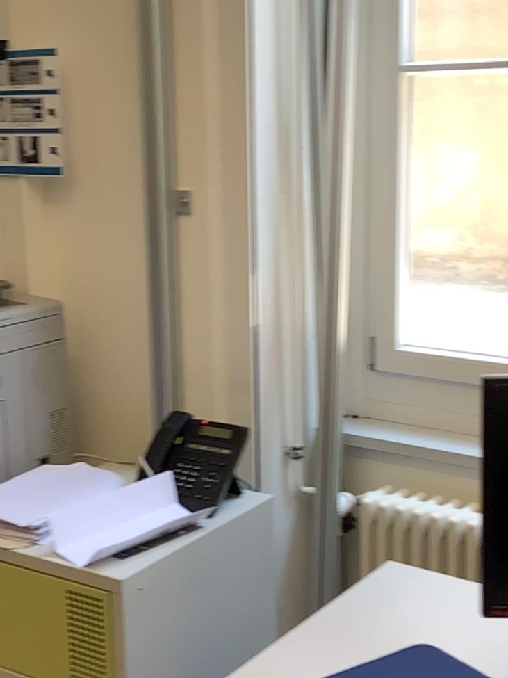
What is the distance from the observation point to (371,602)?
2.07 m

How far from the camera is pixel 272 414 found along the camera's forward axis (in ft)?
8.51

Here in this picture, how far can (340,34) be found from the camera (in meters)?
2.55

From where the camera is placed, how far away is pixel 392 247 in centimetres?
277

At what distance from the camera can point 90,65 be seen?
2.59 metres

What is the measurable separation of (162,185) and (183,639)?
1.00 metres

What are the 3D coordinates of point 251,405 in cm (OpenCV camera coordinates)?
(0, 15, 256)

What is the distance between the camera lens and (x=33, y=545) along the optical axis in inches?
84.5

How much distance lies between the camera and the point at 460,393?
2827mm

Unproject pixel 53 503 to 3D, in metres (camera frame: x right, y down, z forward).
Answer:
(-0.41, 0.34, 2.27)

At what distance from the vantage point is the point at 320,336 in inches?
102

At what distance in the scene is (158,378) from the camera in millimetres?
2678

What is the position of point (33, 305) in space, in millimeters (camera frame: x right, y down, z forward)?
(-526, -80, 2642)
